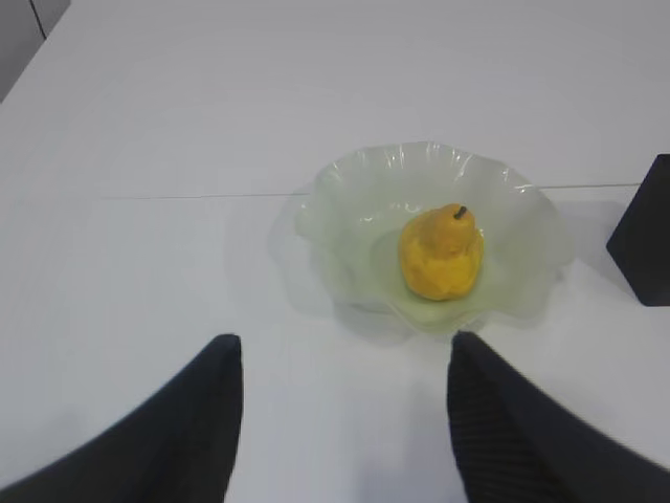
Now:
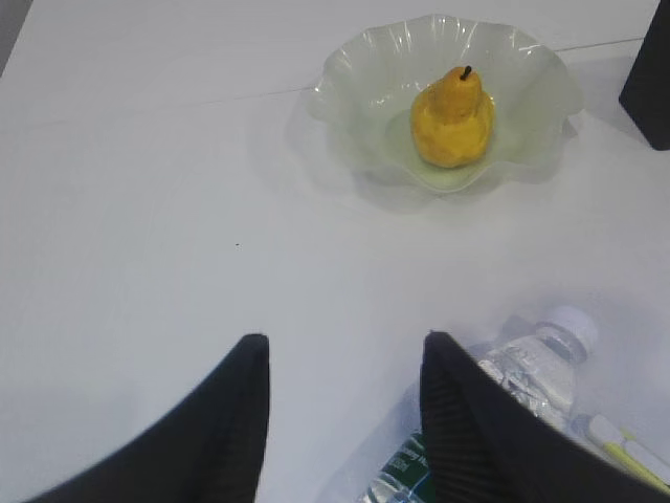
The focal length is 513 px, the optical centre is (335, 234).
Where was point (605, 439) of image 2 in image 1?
out of view
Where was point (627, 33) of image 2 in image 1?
[614, 177]
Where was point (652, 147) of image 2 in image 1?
[641, 302]
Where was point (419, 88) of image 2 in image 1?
[409, 210]
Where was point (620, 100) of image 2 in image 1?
[608, 247]
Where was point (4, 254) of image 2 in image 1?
out of view
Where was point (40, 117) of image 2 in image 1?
[5, 192]
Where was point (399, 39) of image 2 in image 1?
[392, 157]
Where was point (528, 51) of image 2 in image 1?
[521, 190]
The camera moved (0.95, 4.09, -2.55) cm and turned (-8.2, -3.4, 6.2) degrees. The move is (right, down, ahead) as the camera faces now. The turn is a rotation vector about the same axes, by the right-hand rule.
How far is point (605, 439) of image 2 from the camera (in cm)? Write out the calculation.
In image 1: out of view, so can't triangulate
Estimated depth ≈ 29.5 cm
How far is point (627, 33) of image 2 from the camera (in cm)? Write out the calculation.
In image 1: (614, 177)
Lens distortion: small
With the camera's turn undone = (614, 177) rotated by (8.2, 3.4, -6.2) degrees = (652, 64)
Disparity in y = 64 - 33 = 31 px
Pixels from centre = 64 - 234 = -170 px
Depth = (focal length · move down - pixels from centre · move ahead) / disparity = (513 · 4.09 - (-170) · (-2.55)) / 31 = (2098.17 - 433.5) / 31 = 1664.67 / 31 = 53.7 cm
